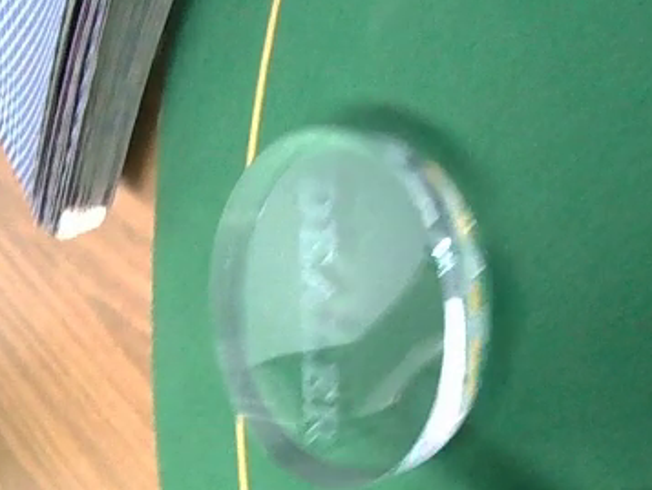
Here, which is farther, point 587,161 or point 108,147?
point 108,147

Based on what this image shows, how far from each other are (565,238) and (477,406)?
29 mm

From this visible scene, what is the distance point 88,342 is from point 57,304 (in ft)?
0.073

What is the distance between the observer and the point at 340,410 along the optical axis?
12.0 centimetres

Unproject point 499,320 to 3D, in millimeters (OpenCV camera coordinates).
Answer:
(26, 11, 103)

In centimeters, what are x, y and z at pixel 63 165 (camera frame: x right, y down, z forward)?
(-5.8, -1.7, 16.7)

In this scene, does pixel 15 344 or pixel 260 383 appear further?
pixel 15 344

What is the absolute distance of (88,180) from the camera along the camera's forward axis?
172 millimetres

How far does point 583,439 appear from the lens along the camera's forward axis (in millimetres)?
93

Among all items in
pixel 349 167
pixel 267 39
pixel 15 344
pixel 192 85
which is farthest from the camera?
pixel 15 344

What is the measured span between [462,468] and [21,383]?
19.3cm

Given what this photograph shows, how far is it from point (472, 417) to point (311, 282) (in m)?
0.037

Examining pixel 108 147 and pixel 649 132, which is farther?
pixel 108 147

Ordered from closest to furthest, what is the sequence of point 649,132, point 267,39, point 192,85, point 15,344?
point 649,132 → point 267,39 → point 192,85 → point 15,344

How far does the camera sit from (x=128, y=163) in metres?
0.190

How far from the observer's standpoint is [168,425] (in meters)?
0.176

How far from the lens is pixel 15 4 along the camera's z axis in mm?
173

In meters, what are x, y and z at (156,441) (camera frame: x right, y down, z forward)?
(-0.043, 0.050, 0.181)

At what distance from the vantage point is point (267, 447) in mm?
133

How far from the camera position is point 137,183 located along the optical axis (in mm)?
187

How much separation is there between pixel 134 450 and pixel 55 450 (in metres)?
0.054

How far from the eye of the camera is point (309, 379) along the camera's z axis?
12.5 centimetres

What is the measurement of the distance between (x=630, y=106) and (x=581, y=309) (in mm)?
27
